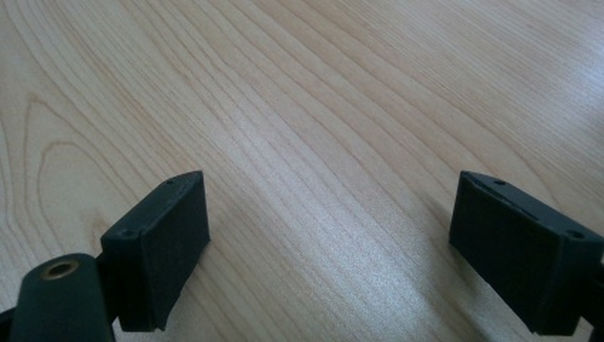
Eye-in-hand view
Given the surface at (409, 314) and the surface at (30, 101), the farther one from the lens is the surface at (30, 101).
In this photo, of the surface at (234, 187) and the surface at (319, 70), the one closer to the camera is the surface at (234, 187).
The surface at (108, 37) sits 14.9 cm from the camera.
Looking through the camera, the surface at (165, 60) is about 14.2 cm away.
